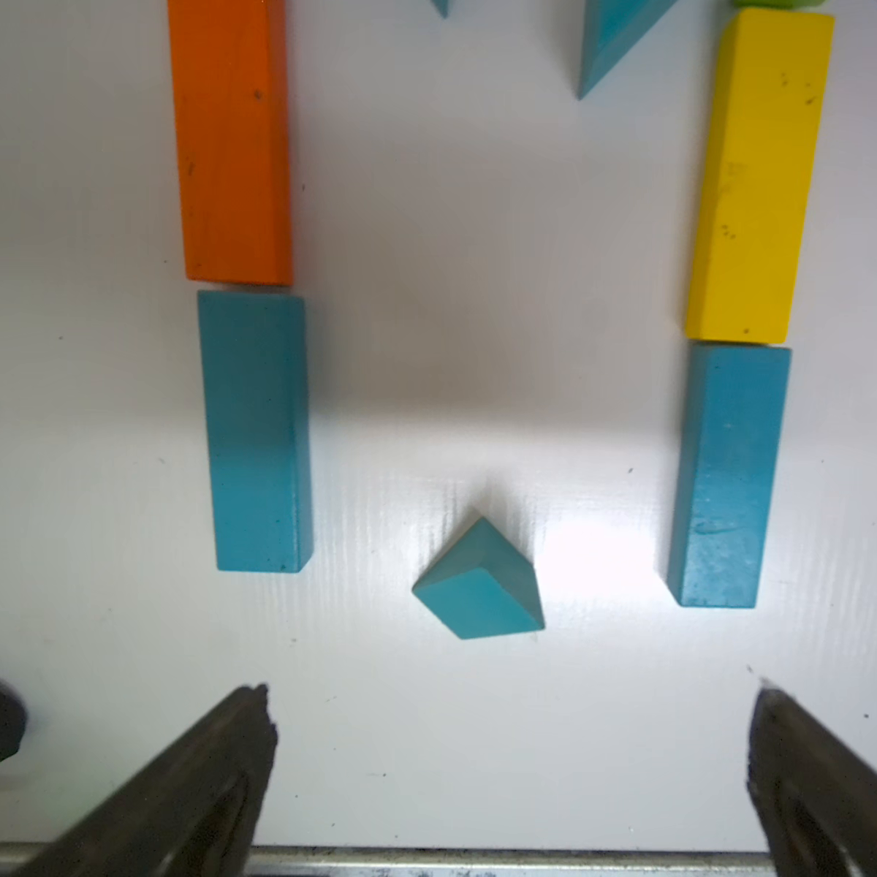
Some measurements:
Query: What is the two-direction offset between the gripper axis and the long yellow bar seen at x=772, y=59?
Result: right by 0.078 m and up by 0.116 m
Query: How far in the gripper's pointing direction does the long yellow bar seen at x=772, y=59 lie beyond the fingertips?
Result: 0.116 m
